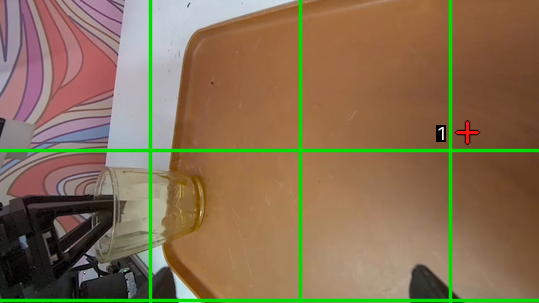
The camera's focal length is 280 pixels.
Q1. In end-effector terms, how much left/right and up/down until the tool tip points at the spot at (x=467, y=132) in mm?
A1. Right: 95 mm and up: 17 mm

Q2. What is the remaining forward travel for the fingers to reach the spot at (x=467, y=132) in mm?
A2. 65 mm

